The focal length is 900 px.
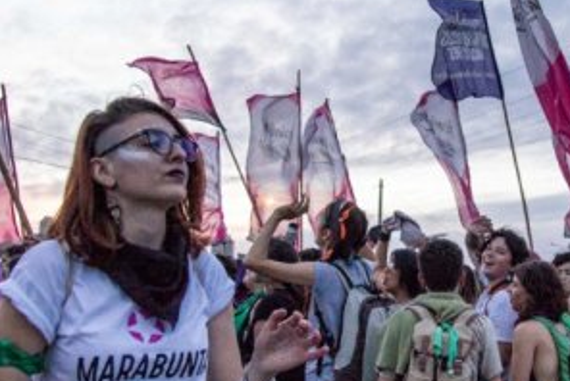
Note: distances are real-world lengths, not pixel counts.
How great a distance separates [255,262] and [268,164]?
291 inches

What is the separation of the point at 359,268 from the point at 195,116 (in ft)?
27.0

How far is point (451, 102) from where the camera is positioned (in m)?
12.3

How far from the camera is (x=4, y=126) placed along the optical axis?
51.8 feet

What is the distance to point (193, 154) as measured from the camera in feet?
8.57

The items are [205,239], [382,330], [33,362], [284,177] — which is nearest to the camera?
[33,362]

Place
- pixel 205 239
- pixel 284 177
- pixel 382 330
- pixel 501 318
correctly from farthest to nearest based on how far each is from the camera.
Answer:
pixel 284 177 > pixel 501 318 > pixel 382 330 > pixel 205 239

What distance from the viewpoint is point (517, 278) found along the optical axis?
556 cm

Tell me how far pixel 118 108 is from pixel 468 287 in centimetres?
557

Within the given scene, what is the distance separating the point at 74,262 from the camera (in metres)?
2.34

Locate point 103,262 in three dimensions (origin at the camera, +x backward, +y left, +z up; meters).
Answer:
(-2.35, 0.44, -0.18)

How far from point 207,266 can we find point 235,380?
0.34m

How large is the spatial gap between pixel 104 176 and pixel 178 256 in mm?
288

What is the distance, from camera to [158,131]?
8.24 feet

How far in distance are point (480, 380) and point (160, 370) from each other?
121 inches

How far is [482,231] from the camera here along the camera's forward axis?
9.41 metres

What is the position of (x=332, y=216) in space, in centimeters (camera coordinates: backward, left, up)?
(-572, -30, -16)

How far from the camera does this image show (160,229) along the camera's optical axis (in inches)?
99.0

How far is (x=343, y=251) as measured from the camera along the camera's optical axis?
570 cm

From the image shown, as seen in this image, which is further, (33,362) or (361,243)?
(361,243)

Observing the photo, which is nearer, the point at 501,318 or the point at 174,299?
the point at 174,299

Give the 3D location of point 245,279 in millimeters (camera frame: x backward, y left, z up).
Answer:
(-8157, 333, -792)

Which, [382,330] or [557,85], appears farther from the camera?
[557,85]
